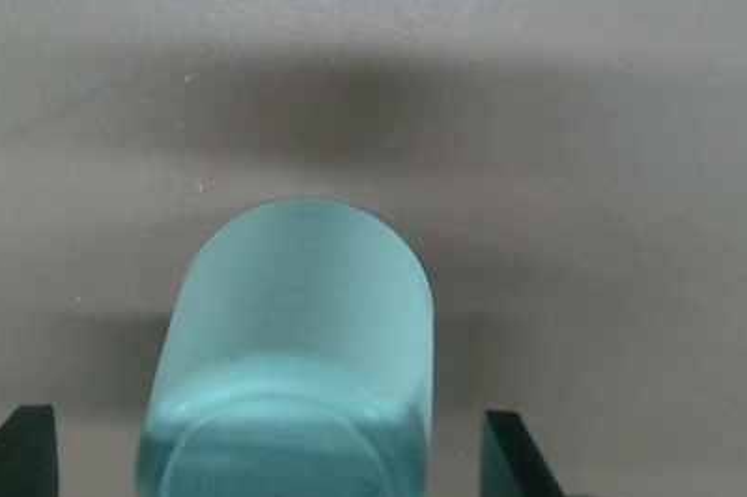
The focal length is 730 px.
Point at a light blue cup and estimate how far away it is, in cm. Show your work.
Location: (284, 441)
Endpoints: (152, 394), (429, 416)
Apparent size = √((429 − 152)² + (416 − 394)²) = 278 px
Real size ≈ 5.5 cm
Distance from the camera = focal length × real size / apparent size = 730 × 5.5 / 278 = 14.4 cm
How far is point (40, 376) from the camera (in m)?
0.223
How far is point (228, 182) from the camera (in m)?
0.208
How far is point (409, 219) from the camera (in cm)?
20.9
